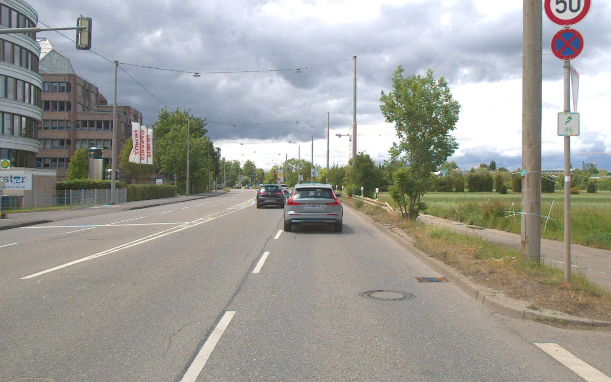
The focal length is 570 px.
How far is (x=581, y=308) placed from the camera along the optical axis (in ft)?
22.2

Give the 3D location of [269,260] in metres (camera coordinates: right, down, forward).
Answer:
(-0.71, 1.33, 11.43)

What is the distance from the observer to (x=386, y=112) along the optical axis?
781 inches

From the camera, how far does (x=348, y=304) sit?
24.3ft

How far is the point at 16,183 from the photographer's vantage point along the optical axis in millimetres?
34388

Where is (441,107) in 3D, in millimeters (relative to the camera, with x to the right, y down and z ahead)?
(4600, -2689, 19164)

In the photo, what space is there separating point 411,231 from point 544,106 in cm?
731

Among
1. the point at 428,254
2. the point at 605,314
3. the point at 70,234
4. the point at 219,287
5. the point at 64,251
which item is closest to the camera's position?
the point at 605,314

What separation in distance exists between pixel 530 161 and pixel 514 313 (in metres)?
2.92

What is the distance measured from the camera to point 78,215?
101 feet

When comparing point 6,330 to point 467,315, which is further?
point 467,315

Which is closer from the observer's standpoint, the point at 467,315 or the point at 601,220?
the point at 467,315

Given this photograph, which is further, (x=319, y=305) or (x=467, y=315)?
(x=319, y=305)

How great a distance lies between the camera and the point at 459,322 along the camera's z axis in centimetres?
652

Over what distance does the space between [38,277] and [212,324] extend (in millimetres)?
4431

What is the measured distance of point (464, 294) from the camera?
322 inches

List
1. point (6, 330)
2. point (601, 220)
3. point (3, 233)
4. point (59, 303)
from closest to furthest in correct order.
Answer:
point (6, 330) → point (59, 303) → point (3, 233) → point (601, 220)

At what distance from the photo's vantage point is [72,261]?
11638 millimetres

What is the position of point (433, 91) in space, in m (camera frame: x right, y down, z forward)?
(4.19, -3.11, 18.58)

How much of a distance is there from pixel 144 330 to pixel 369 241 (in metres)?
9.95

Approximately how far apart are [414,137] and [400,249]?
5626 mm

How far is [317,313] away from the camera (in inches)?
275

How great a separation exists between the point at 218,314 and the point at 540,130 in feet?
18.5
